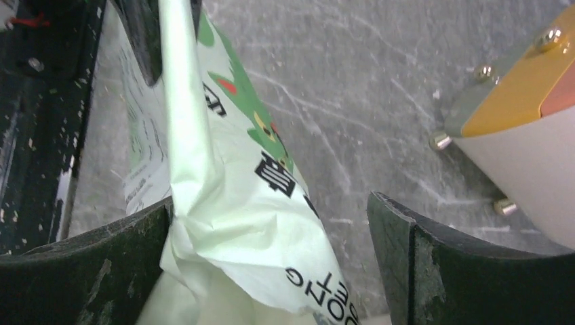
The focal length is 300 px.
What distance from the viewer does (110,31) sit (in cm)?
34.7

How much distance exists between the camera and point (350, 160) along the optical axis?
0.38m

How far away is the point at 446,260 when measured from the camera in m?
0.07

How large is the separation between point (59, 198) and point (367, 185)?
1.156ft

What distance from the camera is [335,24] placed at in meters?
0.40

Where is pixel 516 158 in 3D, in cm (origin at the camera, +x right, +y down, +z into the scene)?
(20.3, -0.2, 26.4)

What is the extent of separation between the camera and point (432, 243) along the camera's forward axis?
80mm

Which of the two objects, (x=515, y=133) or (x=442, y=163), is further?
(x=442, y=163)

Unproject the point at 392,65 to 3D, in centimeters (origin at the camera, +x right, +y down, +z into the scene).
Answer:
(13.8, -13.2, 40.3)

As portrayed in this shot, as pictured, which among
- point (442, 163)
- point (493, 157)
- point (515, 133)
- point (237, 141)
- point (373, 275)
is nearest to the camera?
point (237, 141)

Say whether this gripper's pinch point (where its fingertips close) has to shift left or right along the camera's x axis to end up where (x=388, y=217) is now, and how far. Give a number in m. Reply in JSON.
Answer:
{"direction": "right", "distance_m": 0.043}

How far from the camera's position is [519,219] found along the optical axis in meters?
0.40

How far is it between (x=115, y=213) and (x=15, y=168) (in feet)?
0.36

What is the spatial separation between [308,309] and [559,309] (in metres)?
0.06

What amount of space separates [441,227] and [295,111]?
0.29 m

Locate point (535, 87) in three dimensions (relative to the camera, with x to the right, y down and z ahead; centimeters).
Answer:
(20.9, -6.4, 25.1)

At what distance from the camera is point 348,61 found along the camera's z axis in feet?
1.29

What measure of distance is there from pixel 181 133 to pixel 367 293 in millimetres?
345

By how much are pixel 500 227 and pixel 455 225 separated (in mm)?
69

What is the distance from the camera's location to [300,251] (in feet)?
0.33

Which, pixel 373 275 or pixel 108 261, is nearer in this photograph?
pixel 108 261

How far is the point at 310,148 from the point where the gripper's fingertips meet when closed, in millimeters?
224

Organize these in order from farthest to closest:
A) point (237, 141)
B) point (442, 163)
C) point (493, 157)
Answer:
point (442, 163) > point (493, 157) > point (237, 141)

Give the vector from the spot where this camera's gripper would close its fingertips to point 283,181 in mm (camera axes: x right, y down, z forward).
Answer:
(2, -10, -25)

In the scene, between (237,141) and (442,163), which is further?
(442,163)

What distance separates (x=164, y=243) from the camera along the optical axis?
111 millimetres

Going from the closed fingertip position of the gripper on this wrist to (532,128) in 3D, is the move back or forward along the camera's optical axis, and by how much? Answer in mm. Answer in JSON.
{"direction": "forward", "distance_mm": 80}
